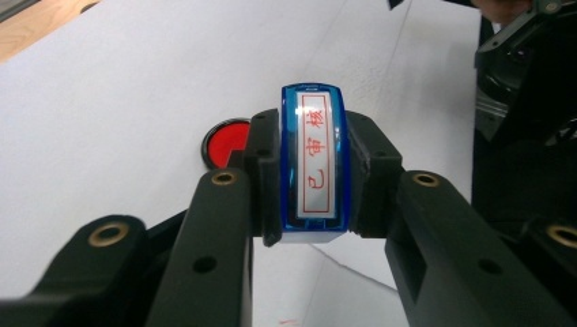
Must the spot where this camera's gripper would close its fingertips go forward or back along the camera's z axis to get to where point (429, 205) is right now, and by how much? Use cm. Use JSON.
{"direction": "back", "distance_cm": 3.8}

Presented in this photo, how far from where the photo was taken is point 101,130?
11.03 inches

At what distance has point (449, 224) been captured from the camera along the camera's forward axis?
6.3cm

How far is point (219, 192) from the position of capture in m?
0.073

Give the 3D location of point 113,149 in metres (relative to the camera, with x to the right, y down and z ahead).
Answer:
(-0.161, -0.013, 0.270)

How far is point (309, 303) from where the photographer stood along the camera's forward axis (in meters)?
0.211

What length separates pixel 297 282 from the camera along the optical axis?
218 mm

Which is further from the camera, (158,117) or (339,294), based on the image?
(158,117)

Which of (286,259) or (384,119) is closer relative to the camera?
(286,259)

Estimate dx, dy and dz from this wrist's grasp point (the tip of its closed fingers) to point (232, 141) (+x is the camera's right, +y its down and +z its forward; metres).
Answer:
(-0.056, -0.016, 0.163)

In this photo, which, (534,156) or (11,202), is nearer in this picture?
(11,202)

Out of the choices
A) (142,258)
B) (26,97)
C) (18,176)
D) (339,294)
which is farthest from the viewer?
(26,97)

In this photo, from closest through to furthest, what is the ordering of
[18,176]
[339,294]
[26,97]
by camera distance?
[339,294] → [18,176] → [26,97]

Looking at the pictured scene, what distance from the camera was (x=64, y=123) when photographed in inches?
11.07

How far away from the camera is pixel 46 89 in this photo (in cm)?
30.3

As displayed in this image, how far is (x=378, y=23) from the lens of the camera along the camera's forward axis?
41.8 centimetres

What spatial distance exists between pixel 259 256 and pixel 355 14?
371 mm

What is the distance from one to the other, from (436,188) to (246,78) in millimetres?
292

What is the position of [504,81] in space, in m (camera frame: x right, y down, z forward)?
(0.539, -0.206, 0.732)

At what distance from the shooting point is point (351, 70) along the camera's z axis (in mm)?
358

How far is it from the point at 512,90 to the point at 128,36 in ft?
2.731

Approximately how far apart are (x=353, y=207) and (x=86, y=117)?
29.6 cm

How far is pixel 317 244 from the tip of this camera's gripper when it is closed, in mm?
145

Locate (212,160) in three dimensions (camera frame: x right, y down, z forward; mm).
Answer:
(-66, -3, 258)

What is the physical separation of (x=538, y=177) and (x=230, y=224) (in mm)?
344

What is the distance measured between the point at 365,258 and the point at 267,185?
173mm

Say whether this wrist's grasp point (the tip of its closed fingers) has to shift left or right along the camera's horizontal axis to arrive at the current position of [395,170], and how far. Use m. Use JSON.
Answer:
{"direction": "right", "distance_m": 0.026}
